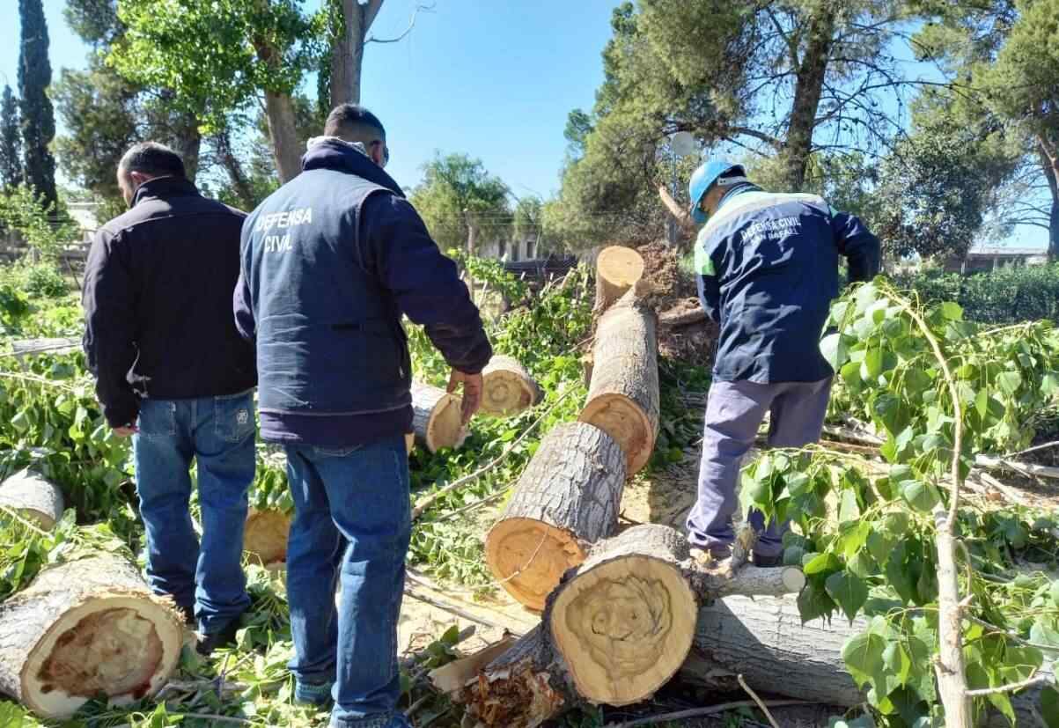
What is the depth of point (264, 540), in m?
3.523
